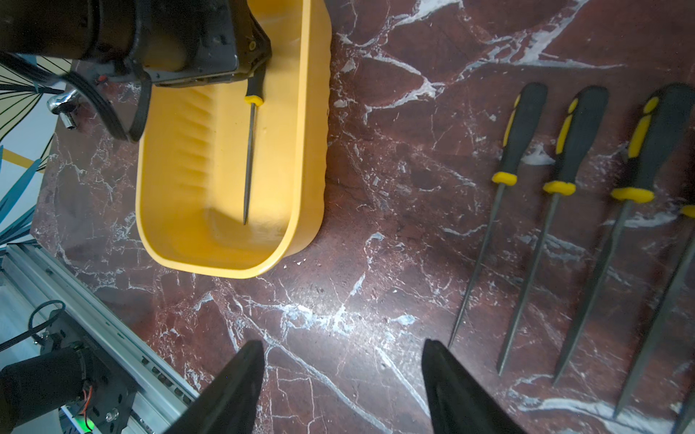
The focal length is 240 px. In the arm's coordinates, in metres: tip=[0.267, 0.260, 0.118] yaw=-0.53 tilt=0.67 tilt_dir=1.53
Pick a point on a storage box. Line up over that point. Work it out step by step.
Storage box: at (314, 123)
Spot straight below the gripper: (389, 297)
Gap right in the image ≈ -0.043 m
Gap up in the image ≈ 0.119 m
Image right, in the arm's axes = (cos(yaw), sin(yaw)) = (cos(-0.53), sin(-0.53)) = (0.863, -0.506)
Image up, in the arm's axes = (-sin(yaw), cos(yaw)) = (0.506, 0.863)
Move = gap right · image right + gap up · image up = -0.043 · (0.863, -0.506) + 0.119 · (0.506, 0.863) = (0.023, 0.124) m
New position = tip + move = (0.267, 0.260) + (0.023, 0.124) = (0.290, 0.384) m
Distance to move = √(0.023² + 0.124²) = 0.126 m
Already lined up (within 0.02 m)? 0.126 ≥ 0.02, so no
